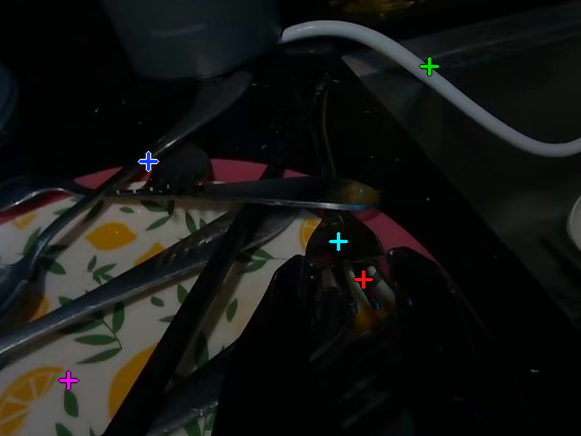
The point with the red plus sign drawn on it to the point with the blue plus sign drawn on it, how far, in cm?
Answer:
10.6 centimetres
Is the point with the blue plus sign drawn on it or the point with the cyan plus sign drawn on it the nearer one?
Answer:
The point with the cyan plus sign drawn on it
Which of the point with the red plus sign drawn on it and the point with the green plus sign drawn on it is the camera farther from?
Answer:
The point with the green plus sign drawn on it
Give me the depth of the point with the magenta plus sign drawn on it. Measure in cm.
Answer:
12.3 centimetres
